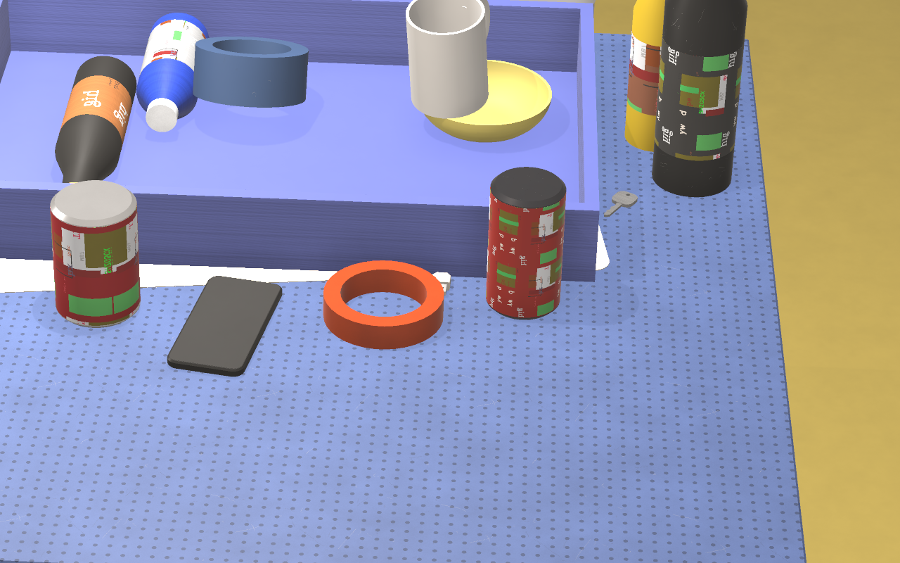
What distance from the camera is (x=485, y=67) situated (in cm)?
271.4

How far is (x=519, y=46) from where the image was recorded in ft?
9.422

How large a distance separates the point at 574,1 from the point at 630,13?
966mm

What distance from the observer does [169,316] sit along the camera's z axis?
2.496 m

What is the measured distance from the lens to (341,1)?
9.350 feet

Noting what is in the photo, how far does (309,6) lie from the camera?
285.4cm

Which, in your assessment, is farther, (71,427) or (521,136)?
(521,136)

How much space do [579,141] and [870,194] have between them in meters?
1.829

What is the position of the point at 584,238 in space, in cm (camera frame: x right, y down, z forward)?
(12.0, -3.8, 253.7)

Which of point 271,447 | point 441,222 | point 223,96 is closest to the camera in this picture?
point 271,447

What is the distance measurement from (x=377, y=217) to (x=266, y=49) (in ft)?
1.035

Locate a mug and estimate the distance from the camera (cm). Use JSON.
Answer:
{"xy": [448, 55], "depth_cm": 267.3}

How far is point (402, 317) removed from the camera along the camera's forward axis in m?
2.462

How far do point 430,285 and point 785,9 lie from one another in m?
2.627

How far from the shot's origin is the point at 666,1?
2617 millimetres

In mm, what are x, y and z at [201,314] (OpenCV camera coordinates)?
(-217, 29, 2484)

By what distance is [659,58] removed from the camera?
2705 mm
